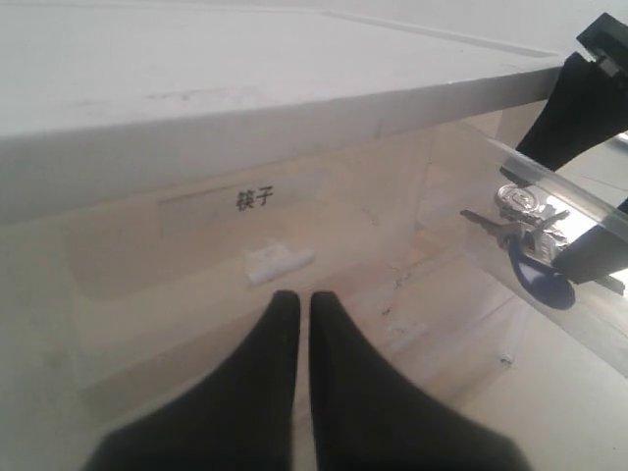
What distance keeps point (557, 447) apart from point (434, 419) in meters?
0.322

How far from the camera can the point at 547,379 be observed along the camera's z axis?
0.372 meters

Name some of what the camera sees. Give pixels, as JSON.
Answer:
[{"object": "white tab handle", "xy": [277, 261]}, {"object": "black-lettered label", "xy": [253, 199]}]

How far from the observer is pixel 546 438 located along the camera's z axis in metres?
0.324

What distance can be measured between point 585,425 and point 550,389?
34 millimetres

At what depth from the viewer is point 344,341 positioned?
0.289 ft

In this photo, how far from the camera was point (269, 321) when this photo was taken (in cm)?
9.6

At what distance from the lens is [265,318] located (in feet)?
0.323

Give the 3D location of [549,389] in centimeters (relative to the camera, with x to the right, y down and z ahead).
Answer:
(17.7, 13.1, 36.4)

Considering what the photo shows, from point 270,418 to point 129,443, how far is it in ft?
0.054

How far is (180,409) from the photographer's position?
0.065m

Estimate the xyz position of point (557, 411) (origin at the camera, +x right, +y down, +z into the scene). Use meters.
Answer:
(0.174, 0.140, 0.345)

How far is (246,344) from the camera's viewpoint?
87mm

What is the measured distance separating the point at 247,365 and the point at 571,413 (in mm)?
348

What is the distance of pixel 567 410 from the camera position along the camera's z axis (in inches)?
13.65
